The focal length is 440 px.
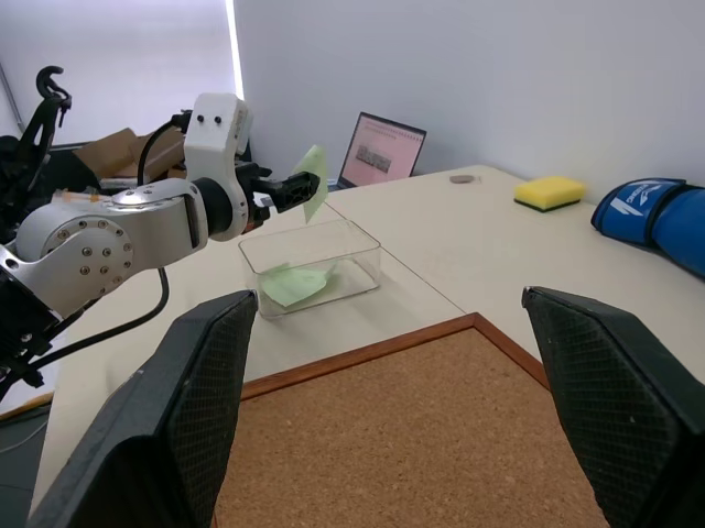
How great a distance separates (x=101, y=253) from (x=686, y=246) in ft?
1.947

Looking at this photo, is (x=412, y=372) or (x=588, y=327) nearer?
(x=588, y=327)

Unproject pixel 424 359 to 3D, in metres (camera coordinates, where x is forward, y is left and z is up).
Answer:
(0.386, -0.069, -0.083)

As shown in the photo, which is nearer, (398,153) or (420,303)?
(420,303)

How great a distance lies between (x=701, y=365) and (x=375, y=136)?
934mm

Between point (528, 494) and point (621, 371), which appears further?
point (528, 494)

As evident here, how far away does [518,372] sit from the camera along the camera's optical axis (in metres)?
0.366

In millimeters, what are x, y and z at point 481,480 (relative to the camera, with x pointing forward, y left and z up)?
(278, -87, -139)

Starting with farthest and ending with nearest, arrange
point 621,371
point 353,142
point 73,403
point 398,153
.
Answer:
1. point 353,142
2. point 398,153
3. point 73,403
4. point 621,371

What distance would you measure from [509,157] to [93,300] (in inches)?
31.62

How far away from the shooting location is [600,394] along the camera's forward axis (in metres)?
0.073

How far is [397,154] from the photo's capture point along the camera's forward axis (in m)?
1.075

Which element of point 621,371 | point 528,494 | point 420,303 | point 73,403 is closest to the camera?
point 621,371

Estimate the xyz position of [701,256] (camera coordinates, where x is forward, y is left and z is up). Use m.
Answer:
(0.482, -0.398, 0.010)

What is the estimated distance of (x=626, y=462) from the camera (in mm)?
66

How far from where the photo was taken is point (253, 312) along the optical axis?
0.102m

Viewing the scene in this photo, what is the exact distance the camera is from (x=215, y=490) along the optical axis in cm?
7.3

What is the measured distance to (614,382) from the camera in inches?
2.73

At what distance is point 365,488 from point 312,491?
3.4 centimetres

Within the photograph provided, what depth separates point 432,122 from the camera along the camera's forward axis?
1052 millimetres

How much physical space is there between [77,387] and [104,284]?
170 millimetres

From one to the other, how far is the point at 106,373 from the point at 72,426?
0.060m

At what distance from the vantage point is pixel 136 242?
280mm
